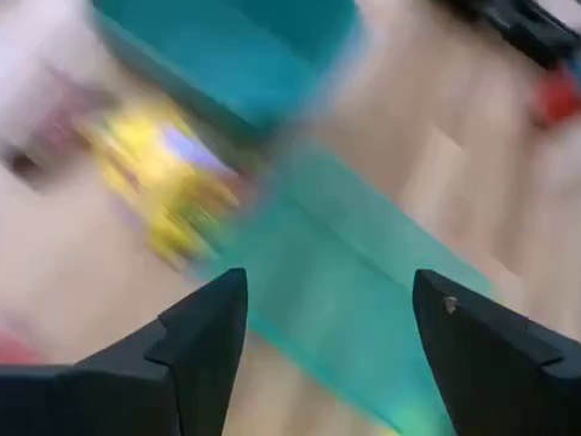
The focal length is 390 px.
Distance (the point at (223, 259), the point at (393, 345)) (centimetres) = 15.1
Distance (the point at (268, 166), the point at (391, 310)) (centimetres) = 15.8
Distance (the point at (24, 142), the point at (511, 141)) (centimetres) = 46.7
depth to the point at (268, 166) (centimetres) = 33.5
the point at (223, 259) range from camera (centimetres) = 29.5
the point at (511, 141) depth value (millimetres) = 435
